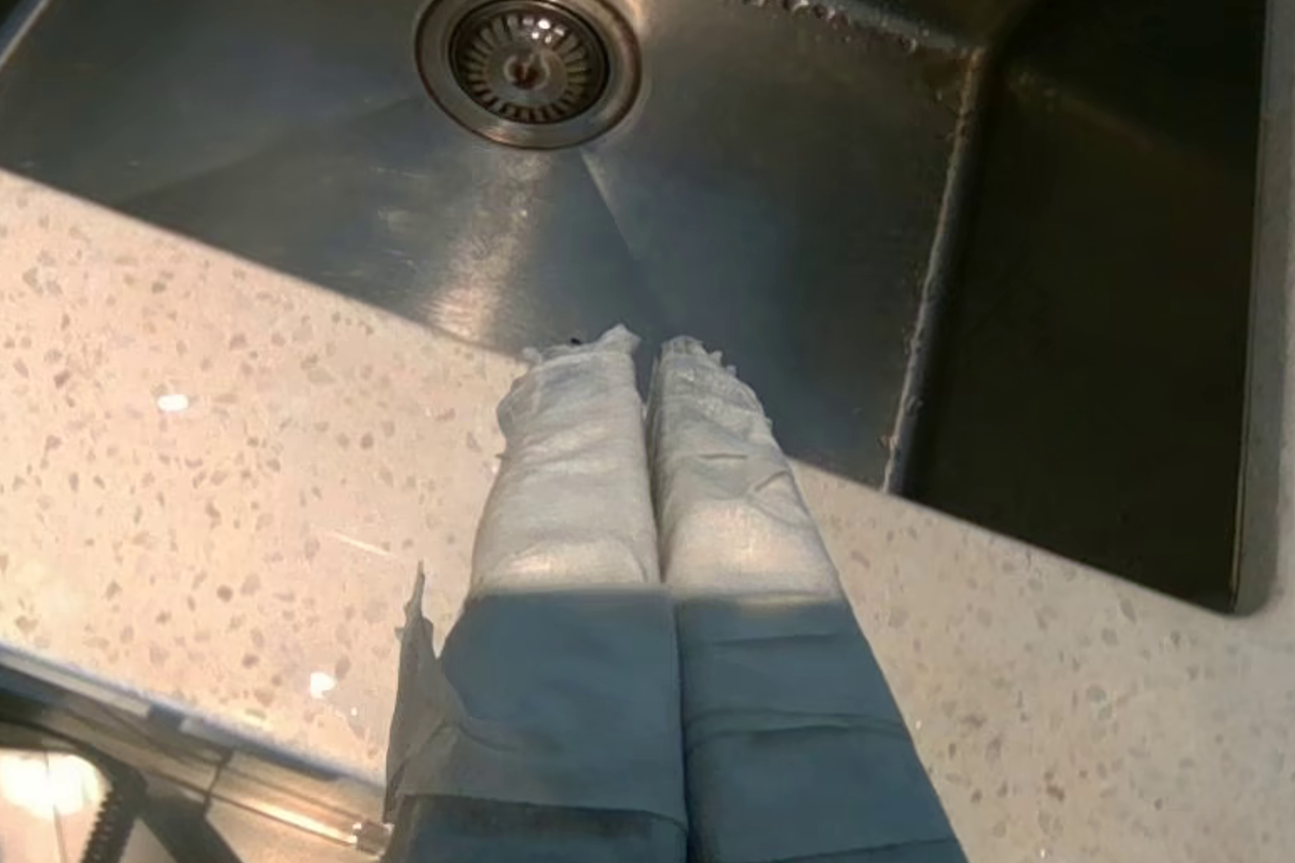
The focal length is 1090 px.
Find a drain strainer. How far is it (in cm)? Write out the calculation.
Location: (521, 46)
Opposite edges: (419, 58), (635, 58)
Size in pixels = 635 − 419 = 216 px
True size ≈ 11.5 cm
Depth = focal length × true size ÷ size in pixels = 1090 × 11.5 ÷ 216 = 58.0 cm
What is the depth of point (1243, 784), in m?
0.23
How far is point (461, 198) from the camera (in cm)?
53.3
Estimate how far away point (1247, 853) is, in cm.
22.4
